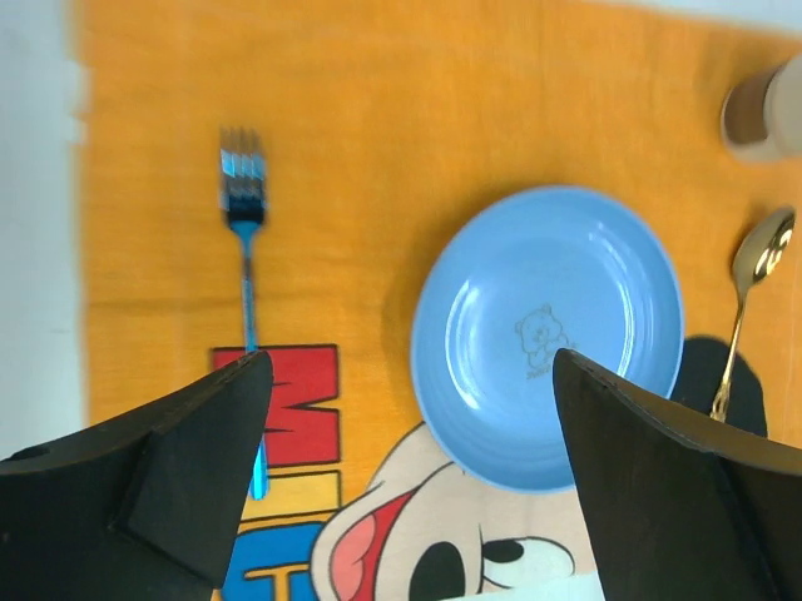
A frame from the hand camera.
Q1. For the spoon at (761,249) to come late in a sideways sweep across the picture, which side should the sweep start on, left or right?
A1. left

Q2. If a robot asked for the leftmost of the spoon at (761,249) and the fork at (243,163) picked the spoon at (761,249), did it make a mistake?
A2. yes

Q3. If the fork at (243,163) switched sides relative to the gripper, would it end up on the camera's right?
A3. yes

